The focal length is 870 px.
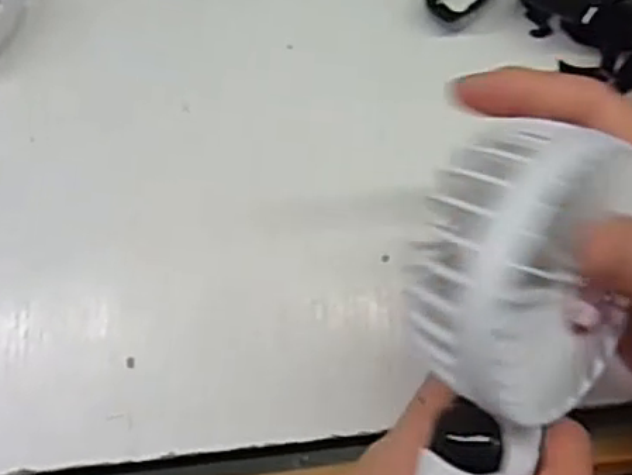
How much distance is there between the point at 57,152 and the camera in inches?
16.46

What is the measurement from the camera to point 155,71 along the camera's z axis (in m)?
0.42

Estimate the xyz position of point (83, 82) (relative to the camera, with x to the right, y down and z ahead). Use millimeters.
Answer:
(-109, -75, 424)

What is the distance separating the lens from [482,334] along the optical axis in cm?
22.7

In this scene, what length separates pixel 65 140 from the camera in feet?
1.38

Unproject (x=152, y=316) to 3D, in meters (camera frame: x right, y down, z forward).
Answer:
(-0.069, 0.033, 0.397)

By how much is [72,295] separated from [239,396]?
8.8 cm

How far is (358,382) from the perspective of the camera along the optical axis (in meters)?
0.37

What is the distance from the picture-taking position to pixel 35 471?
389 millimetres

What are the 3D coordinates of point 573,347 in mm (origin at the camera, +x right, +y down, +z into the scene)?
(75, 31, 248)

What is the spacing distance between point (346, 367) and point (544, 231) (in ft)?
0.57

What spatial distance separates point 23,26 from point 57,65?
0.03m

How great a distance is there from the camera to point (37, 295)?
403 millimetres

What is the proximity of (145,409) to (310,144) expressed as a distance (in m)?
0.13

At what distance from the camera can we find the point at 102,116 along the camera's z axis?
420mm

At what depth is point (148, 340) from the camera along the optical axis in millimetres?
395
